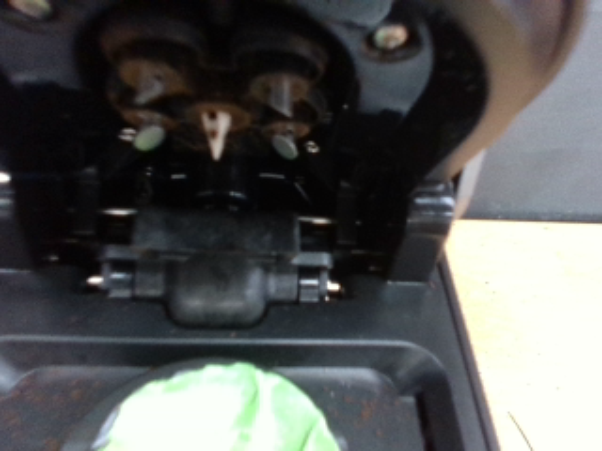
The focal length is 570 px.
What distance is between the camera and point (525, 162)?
0.544m

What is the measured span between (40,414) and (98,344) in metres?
0.018

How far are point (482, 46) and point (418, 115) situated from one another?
0.032 meters

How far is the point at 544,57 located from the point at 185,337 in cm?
9.1

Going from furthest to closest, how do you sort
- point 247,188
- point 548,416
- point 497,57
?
point 548,416 > point 247,188 > point 497,57

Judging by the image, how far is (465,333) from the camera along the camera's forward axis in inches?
5.44

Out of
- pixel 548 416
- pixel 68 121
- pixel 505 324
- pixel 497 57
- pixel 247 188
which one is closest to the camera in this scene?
pixel 497 57

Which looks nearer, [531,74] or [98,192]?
[531,74]

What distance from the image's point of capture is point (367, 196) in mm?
149

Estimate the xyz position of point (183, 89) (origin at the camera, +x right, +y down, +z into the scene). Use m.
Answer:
(-0.018, -0.020, 0.084)

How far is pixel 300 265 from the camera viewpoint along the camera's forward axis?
13.6cm

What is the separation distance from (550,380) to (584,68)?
0.846 feet

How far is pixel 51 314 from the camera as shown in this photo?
12.8cm

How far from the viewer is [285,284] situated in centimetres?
13.6

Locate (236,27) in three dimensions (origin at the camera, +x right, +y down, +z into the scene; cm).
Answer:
(-1.0, -2.7, 7.9)

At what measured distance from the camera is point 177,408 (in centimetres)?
11.8

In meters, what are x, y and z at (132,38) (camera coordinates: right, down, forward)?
(-0.024, -0.025, 0.078)

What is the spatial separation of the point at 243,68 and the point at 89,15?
0.022 meters

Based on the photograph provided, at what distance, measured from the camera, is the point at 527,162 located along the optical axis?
544 mm

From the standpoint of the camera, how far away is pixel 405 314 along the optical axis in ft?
0.457

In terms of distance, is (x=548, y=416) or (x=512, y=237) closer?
(x=548, y=416)

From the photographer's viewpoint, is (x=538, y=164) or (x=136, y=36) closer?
(x=136, y=36)
